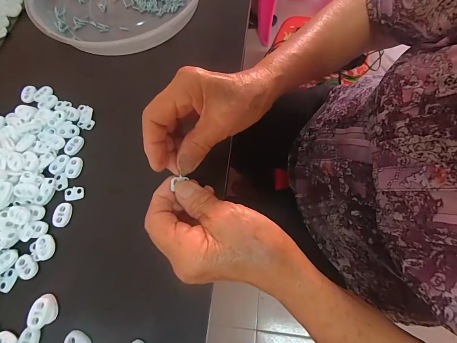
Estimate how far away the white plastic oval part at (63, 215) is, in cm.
26.0
